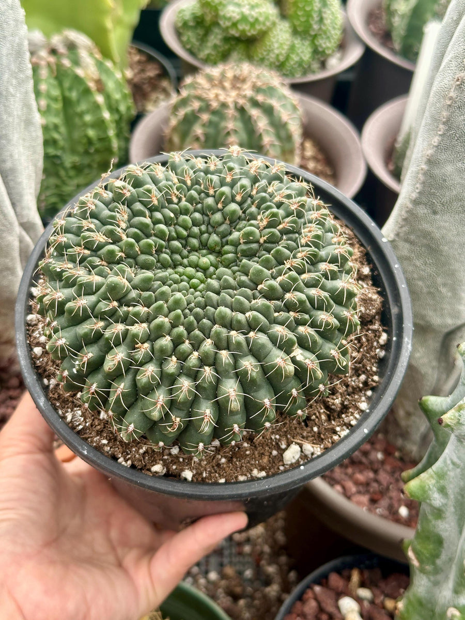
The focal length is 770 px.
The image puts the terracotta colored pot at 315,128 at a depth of five hundred sixty millimetres.
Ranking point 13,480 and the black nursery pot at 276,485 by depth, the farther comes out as point 13,480.
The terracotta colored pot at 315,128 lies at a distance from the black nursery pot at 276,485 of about three hundred seventeen millimetres.
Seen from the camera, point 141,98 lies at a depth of six hundred forty-five millimetres.
